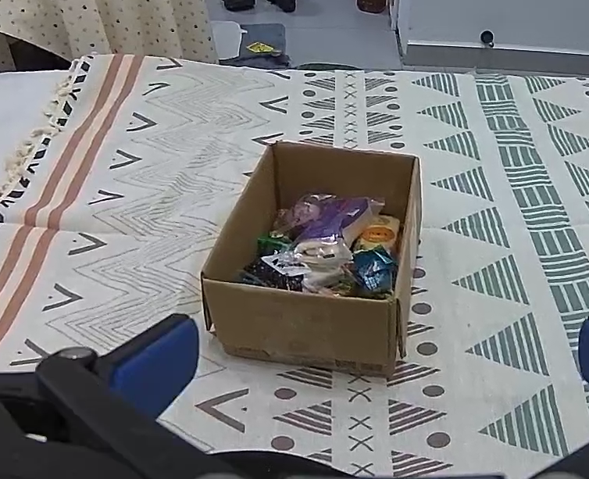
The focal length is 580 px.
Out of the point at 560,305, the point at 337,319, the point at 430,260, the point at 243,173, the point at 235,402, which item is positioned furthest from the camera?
the point at 243,173

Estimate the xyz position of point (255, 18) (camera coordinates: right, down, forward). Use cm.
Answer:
(-16.8, -83.1, 210.1)

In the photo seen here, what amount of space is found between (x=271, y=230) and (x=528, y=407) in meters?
0.305

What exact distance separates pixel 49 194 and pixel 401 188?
43.8cm

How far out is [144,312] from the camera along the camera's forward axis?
544 mm

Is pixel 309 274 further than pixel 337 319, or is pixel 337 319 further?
pixel 309 274

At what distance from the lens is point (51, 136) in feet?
2.549

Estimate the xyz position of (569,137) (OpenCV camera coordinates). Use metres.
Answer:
(0.377, -0.138, 0.730)

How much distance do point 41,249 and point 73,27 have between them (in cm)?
48.7

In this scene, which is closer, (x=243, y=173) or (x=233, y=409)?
(x=233, y=409)

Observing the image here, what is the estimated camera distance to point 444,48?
1781 mm

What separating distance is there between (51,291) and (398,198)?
0.375 metres

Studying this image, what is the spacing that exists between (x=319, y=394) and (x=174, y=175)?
358 mm

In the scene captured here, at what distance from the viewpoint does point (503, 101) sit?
80.9cm

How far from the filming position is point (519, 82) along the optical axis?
2.769ft

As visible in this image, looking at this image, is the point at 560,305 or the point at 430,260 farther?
the point at 430,260

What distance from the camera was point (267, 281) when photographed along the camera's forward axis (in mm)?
502

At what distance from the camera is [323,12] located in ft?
6.985

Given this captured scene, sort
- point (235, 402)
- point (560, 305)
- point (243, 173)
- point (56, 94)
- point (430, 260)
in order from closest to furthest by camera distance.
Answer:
point (235, 402), point (560, 305), point (430, 260), point (243, 173), point (56, 94)

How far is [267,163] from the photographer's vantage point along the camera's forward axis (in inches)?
22.70

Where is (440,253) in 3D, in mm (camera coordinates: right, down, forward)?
(149, 15, 585)

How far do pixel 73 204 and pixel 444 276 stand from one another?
44.2 centimetres

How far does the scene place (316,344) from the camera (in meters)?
0.453
